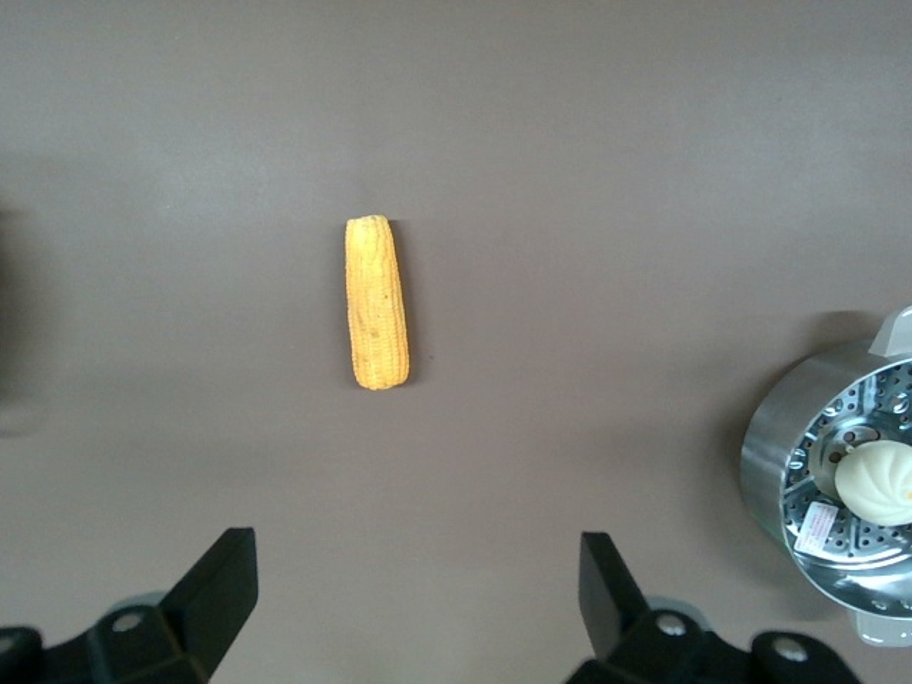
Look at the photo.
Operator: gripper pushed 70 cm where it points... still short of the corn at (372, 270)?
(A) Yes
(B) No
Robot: (B) No
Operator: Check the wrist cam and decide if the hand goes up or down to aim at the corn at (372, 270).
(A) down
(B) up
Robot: (B) up
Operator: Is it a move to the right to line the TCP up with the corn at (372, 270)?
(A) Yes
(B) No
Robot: (B) No
